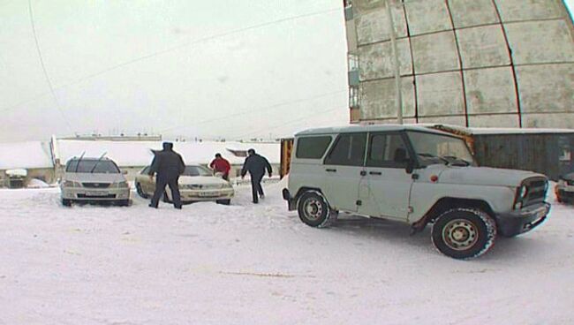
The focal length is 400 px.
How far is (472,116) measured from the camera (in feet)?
75.9

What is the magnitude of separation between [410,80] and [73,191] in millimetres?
20505

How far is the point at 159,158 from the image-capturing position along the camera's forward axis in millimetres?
9828

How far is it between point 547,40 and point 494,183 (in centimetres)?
2151

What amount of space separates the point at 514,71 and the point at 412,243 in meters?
20.2

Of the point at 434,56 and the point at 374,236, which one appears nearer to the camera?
the point at 374,236

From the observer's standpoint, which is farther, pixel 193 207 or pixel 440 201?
pixel 193 207

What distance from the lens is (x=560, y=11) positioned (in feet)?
73.4

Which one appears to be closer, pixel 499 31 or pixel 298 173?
pixel 298 173

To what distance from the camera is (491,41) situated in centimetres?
2288

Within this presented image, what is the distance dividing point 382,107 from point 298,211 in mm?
19243

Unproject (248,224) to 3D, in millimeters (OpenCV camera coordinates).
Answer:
(-767, 1243, 7918)

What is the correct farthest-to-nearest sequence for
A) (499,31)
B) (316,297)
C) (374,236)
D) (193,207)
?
1. (499,31)
2. (193,207)
3. (374,236)
4. (316,297)

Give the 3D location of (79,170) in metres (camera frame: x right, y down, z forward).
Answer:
(-5.87, 0.24, 11.20)

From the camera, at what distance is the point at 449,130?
11.4m

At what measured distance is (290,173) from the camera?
27.2ft

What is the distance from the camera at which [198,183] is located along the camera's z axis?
11266 mm

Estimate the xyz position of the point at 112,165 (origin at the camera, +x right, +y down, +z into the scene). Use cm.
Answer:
(-525, 9, 1195)

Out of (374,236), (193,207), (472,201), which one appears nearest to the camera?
(472,201)

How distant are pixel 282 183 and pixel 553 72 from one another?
1734cm

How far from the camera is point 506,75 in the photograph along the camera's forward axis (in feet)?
74.1

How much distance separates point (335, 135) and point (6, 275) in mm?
5408

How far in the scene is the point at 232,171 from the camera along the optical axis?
4538cm
